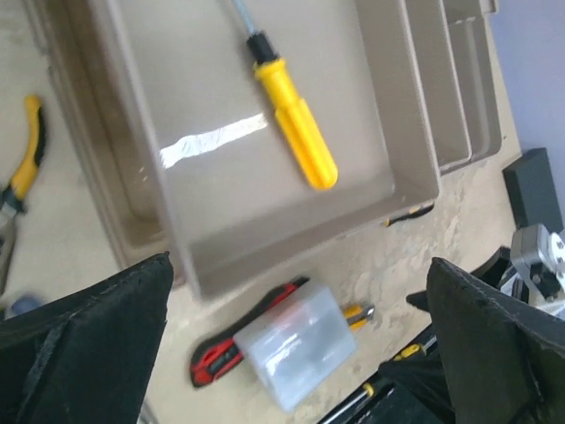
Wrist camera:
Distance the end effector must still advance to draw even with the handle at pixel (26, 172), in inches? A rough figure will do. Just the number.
6
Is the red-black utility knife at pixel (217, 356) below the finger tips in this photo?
yes
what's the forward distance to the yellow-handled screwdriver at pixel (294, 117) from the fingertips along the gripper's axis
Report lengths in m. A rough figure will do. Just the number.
0.12
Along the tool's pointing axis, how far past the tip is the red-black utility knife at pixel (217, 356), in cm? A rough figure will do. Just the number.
8
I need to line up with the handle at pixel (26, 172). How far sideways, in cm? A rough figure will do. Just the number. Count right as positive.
-23
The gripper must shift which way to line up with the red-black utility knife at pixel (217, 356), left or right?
left
